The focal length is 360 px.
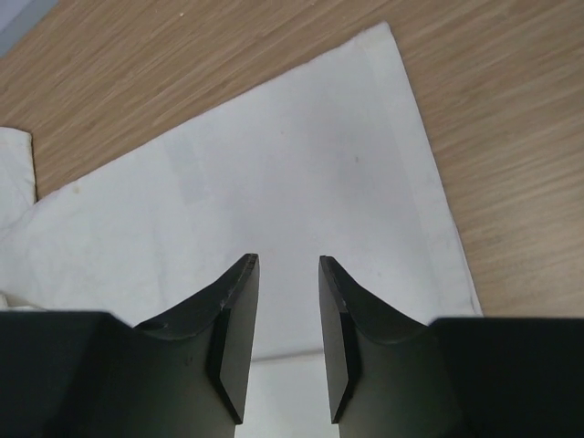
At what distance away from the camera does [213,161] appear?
308 mm

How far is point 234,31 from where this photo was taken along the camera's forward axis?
0.941ft

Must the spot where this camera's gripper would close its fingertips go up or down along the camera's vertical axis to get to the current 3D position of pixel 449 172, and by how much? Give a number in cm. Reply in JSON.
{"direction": "up", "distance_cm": 5.0}

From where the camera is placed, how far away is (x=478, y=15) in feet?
0.740

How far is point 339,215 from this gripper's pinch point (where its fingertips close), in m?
0.134

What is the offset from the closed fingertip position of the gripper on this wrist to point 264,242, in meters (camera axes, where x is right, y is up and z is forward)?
(-0.022, -0.002, 0.152)

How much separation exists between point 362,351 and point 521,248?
226 mm

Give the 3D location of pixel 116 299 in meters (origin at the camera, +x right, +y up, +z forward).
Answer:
(-0.185, -0.085, 0.371)

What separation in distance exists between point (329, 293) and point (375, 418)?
0.045 m

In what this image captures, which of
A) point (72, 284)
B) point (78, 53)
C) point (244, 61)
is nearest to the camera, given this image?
point (244, 61)

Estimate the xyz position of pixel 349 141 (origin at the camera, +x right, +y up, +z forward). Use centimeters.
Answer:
(4.2, 5.7, 26.5)

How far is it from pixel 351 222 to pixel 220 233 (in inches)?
4.61

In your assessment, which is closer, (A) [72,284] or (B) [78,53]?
(B) [78,53]

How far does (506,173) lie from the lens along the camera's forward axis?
232 millimetres

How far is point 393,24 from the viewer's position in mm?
244

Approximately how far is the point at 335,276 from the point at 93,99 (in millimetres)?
341

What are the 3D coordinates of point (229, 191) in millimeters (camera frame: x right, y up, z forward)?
(-55, 23, 307)

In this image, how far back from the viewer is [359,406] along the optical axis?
0.069m

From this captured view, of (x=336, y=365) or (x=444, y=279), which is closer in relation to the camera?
(x=336, y=365)

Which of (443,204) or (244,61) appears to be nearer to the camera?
(443,204)

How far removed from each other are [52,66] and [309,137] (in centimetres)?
28.8

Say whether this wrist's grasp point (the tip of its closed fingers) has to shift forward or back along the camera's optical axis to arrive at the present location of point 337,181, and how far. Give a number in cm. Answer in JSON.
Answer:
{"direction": "forward", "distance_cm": 12.4}

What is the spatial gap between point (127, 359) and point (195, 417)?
34 millimetres

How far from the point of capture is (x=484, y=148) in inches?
9.23

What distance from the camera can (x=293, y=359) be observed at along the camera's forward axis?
307mm

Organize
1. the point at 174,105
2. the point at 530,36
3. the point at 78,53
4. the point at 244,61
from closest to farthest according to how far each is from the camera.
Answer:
the point at 530,36 → the point at 244,61 → the point at 174,105 → the point at 78,53

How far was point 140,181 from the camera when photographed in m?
0.339
